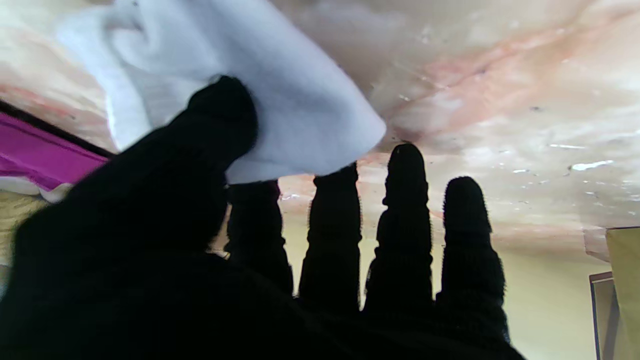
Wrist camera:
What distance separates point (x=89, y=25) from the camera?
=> 8.4 cm
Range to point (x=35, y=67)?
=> 11.2 cm
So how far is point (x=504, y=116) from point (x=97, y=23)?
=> 13.2 cm
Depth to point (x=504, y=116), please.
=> 8.8 cm
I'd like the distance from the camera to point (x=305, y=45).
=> 7.5 cm
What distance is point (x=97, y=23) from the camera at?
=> 8.3 cm
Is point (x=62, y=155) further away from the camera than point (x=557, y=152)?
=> yes
